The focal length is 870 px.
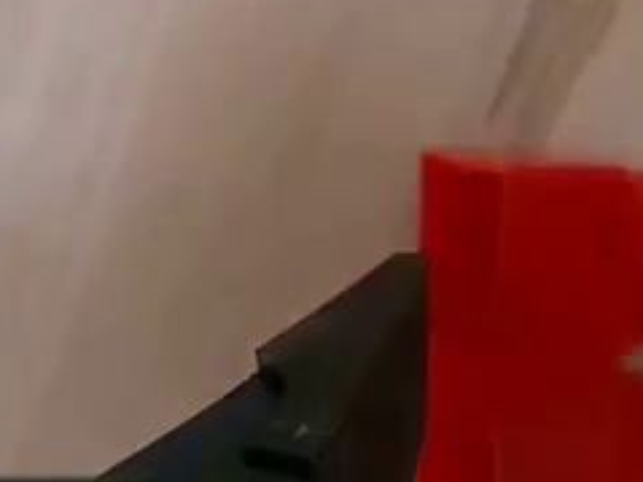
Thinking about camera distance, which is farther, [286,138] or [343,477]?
[286,138]

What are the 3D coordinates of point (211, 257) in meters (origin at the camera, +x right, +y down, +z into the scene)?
(-0.016, 0.002, 0.140)

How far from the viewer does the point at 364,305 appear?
9.1 centimetres

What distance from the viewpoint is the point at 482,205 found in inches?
4.49

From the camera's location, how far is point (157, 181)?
0.137 meters

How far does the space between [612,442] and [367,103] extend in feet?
0.206

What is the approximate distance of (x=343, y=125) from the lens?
0.139 meters

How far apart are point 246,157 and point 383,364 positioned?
6.3cm

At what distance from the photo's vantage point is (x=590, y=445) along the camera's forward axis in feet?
0.383

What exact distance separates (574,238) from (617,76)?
0.045 m

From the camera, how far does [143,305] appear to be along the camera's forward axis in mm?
140

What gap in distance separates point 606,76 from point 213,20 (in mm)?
65

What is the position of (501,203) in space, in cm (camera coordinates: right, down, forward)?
(2.3, -0.5, 11.0)

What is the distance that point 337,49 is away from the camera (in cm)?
13.6

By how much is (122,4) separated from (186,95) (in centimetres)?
1.6

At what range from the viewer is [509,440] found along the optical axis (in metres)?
0.115

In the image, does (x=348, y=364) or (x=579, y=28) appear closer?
(x=348, y=364)

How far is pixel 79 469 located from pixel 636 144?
0.340 ft

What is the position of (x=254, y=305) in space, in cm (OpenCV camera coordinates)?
(-1.0, 1.0, 14.2)

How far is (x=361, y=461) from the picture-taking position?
0.076 metres
